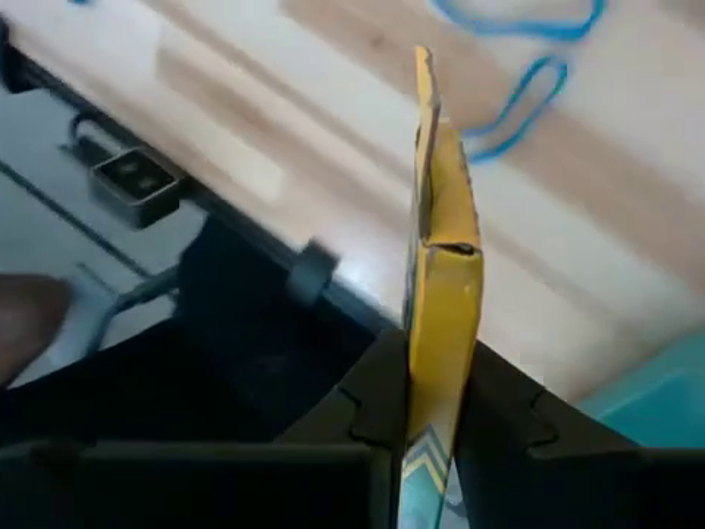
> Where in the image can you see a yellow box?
(438, 279)
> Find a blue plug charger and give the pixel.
I can't tell, because I don't see any blue plug charger.
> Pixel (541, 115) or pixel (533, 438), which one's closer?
Going with pixel (533, 438).
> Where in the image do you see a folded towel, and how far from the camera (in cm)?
I don't see any folded towel in this image.
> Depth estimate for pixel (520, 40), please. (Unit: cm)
21.1 centimetres, roughly.
